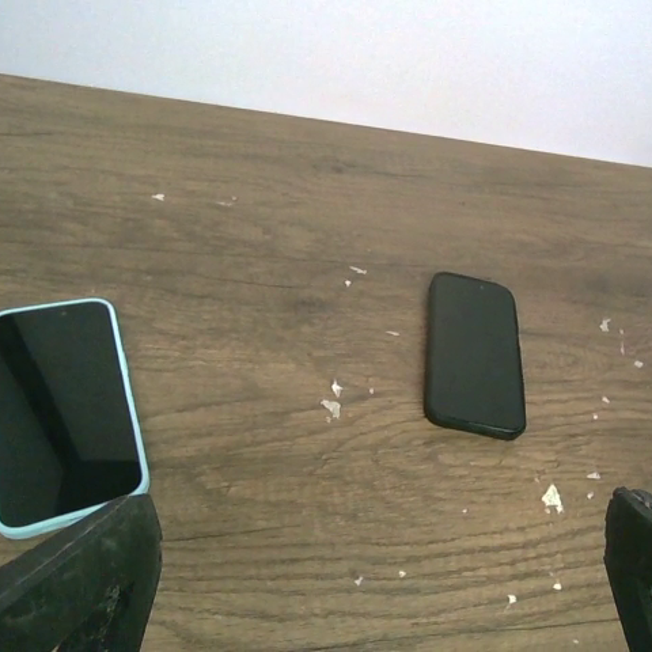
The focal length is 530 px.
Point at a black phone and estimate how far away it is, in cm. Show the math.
Location: (474, 381)
Edges: (427, 353), (521, 357)
Apparent span = √((521 − 427)² + (357 − 353)²) = 94 px
True span ≈ 7.7 cm
Distance = focal length × true span / apparent span = 530 × 7.7 / 94 = 43.4 cm
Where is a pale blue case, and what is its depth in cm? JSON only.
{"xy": [124, 370], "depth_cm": 33.8}
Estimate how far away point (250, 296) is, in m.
0.415
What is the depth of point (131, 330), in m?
0.370
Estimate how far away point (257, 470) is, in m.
0.329
